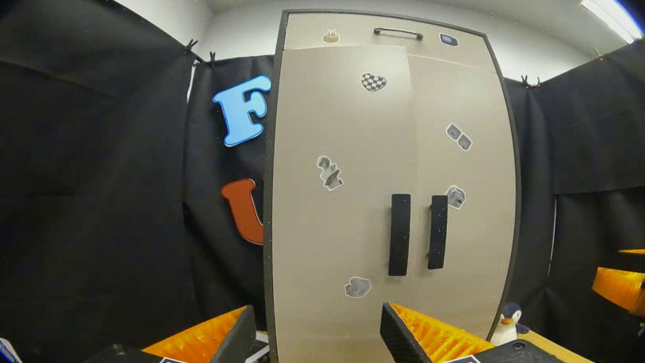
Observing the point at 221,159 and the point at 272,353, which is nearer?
the point at 272,353

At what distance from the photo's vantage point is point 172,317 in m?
0.812

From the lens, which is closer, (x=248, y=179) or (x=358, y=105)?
(x=358, y=105)

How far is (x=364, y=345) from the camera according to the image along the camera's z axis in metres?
0.422

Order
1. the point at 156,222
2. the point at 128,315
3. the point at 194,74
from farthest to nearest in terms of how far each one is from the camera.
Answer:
the point at 194,74 > the point at 156,222 > the point at 128,315

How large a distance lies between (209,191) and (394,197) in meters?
0.880

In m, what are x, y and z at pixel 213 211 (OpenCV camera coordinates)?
(-0.479, 0.146, 1.059)

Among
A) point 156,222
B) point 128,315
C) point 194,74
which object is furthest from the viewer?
point 194,74

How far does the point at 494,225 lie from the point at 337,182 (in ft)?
1.115

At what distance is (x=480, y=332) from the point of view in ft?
1.349

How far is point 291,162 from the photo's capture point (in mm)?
450

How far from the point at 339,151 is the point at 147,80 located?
2.693 ft

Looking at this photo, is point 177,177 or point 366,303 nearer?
point 366,303

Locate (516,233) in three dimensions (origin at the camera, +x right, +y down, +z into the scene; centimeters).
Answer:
(41.8, 11.8, 42.8)

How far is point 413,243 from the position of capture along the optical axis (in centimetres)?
43.2

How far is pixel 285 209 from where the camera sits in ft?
1.462

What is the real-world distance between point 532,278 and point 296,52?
1.490 metres

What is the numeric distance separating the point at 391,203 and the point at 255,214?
76.6 cm

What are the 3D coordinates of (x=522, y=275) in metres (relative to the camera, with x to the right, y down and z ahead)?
(1.004, 0.512, 0.913)

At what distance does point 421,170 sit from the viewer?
0.444 metres

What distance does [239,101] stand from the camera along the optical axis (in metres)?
1.080

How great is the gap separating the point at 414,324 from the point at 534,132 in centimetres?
136.8

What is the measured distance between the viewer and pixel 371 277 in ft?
1.417
